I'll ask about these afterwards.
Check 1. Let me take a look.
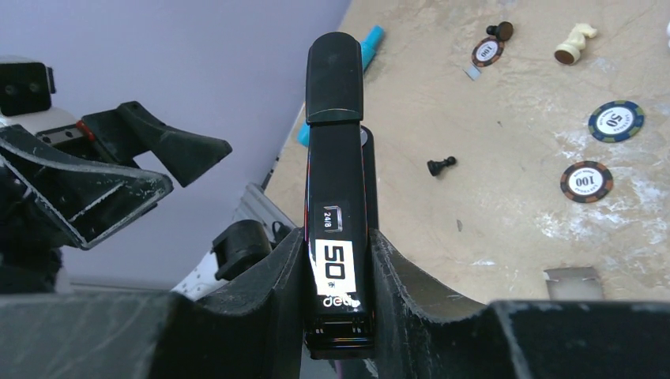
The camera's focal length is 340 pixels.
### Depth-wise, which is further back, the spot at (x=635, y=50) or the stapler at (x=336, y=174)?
the spot at (x=635, y=50)

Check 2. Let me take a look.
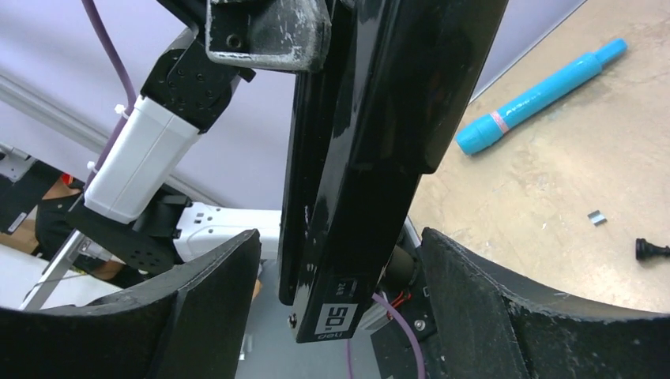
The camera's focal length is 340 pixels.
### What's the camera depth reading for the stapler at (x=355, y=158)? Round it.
8cm

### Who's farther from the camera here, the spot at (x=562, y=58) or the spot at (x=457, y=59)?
the spot at (x=562, y=58)

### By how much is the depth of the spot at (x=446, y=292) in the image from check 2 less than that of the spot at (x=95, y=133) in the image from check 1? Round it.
19cm

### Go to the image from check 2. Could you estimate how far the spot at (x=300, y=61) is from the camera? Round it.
10cm

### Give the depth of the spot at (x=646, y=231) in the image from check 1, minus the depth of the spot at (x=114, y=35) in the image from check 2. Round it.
-25cm

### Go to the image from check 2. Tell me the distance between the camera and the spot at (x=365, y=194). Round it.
9cm

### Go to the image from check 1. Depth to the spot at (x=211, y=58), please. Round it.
64cm

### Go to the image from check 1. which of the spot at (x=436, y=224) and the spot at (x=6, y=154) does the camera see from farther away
the spot at (x=436, y=224)

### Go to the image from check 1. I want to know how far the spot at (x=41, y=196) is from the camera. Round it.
24cm

